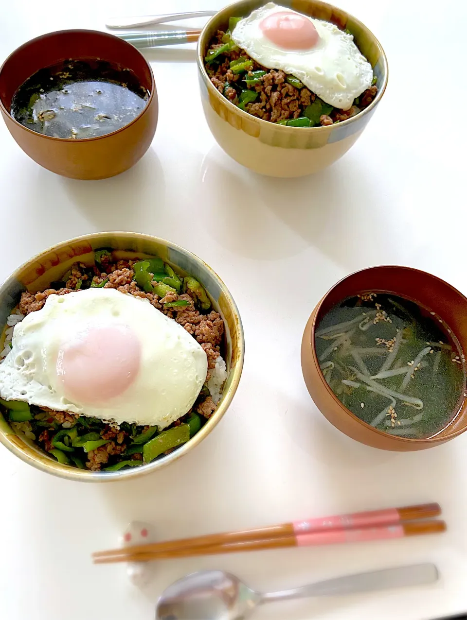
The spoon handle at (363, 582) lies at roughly 410 millimeters from the camera.
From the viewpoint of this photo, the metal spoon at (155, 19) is 616 millimeters away.
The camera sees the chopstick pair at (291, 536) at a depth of 416 millimeters.
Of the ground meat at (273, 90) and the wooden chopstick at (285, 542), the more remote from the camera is the ground meat.
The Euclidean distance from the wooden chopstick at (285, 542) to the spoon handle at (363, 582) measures 51 millimeters.
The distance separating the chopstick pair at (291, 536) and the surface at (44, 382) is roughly 175 millimeters.
